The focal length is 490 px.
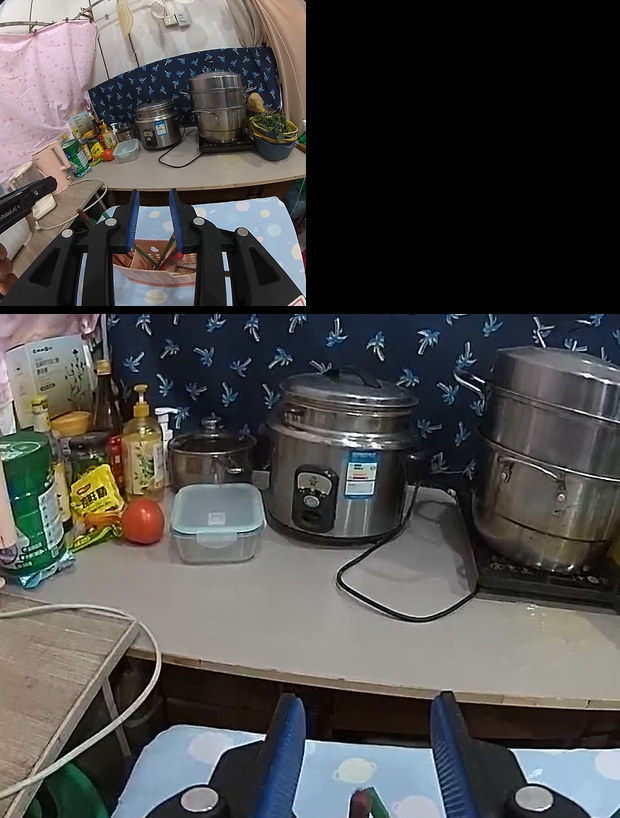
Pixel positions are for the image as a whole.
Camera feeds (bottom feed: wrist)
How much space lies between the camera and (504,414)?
65.5 centimetres

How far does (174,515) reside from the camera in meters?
0.761

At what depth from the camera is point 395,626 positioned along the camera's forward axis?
642mm

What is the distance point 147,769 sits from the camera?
1.545 ft

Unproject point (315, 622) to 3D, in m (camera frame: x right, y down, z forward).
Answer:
(0.007, 0.074, 0.640)

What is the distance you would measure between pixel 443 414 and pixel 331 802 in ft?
2.657

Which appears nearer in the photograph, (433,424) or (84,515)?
(84,515)

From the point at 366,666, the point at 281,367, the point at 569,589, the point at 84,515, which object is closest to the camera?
the point at 366,666

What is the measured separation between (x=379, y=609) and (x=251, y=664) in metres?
0.201

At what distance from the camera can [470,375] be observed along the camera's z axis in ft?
2.988

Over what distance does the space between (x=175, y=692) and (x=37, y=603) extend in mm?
250

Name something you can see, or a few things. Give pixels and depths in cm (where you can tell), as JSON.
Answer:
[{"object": "grey counter", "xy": [445, 635], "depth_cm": 62.7}, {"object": "steel steamer pot", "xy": [566, 465], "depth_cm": 60.6}, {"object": "rice cooker", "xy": [341, 456], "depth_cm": 73.9}, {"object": "food box", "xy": [215, 524], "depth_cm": 73.6}, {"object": "power cord", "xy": [20, 786]}]

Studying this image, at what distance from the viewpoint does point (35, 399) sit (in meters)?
0.715

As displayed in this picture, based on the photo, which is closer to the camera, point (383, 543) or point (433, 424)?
point (383, 543)

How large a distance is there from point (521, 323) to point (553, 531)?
1.560 ft

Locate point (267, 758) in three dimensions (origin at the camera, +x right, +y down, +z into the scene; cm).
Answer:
(-0.9, 3.8, 9.2)

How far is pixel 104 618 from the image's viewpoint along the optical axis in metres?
0.577

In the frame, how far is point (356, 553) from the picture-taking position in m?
0.809
